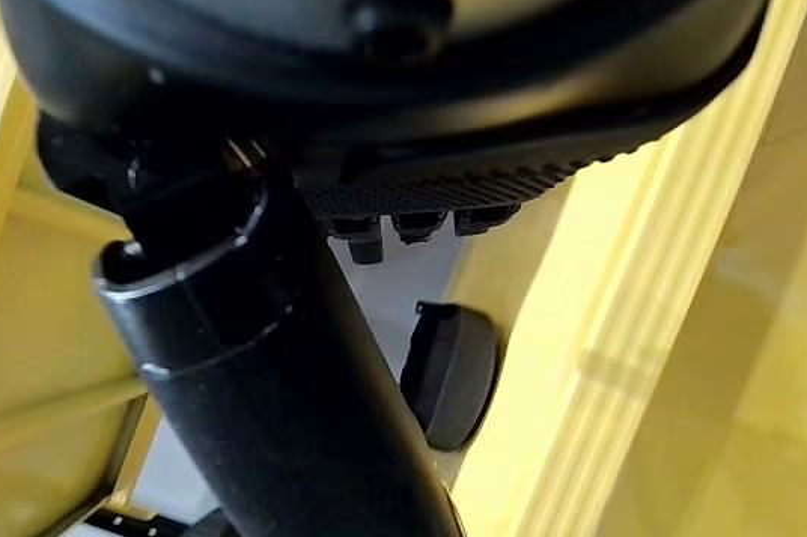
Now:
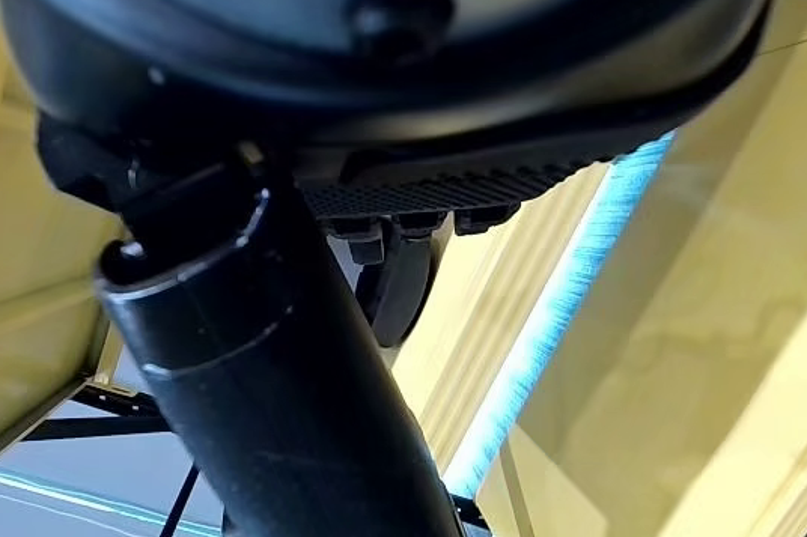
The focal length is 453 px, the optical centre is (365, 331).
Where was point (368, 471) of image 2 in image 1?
on the gripper
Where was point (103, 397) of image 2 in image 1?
[117, 521]
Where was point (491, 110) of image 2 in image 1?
on the gripper
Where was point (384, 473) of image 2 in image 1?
on the gripper
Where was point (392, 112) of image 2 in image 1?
on the gripper
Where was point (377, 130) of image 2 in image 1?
on the gripper
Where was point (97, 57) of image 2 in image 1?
on the gripper
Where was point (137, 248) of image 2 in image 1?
on the gripper
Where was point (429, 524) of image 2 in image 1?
on the gripper
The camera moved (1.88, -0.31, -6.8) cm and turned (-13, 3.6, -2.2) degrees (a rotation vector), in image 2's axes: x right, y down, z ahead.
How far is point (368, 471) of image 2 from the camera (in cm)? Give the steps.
In image 1: it moves with the camera, so can't triangulate
Estimated depth ≈ 6.2 cm
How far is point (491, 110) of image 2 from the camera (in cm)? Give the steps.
In image 1: it moves with the camera, so can't triangulate
Estimated depth ≈ 5.4 cm
